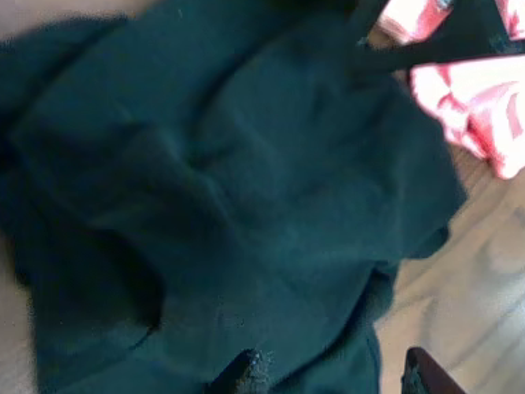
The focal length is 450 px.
If the salmon-pink garment at column 488, row 96 gets towed away from the middle of the image, which side goes first, right or left? Answer: right
Which way should the salmon-pink garment at column 488, row 96 be pushed to move it toward the middle of the photo, right or left? Answer: left
